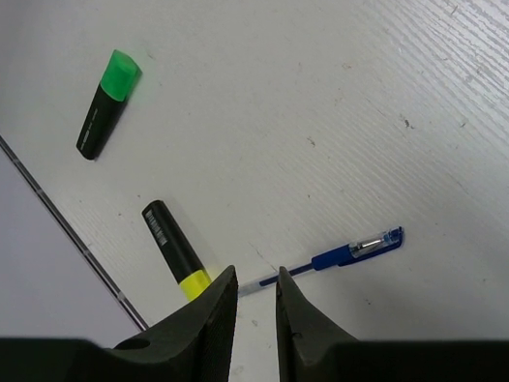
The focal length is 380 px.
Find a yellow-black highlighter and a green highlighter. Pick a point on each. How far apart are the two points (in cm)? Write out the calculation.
Yellow-black highlighter: pixel (187, 268), depth: about 31.8 cm
Green highlighter: pixel (122, 73), depth: about 31.1 cm
Gap in the image plane: about 17.0 cm
Depth gap = 31.8 - 31.1 = 0.7 cm
Distance = sqrt(gap in the image plane^2 + depth gap^2) = sqrt(17.0^2 + 0.7^2) = 17.0 cm
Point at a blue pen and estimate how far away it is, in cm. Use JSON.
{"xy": [354, 251], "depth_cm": 25.1}
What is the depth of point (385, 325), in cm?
25.6
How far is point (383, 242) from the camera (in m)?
0.242
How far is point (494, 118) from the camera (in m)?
0.203
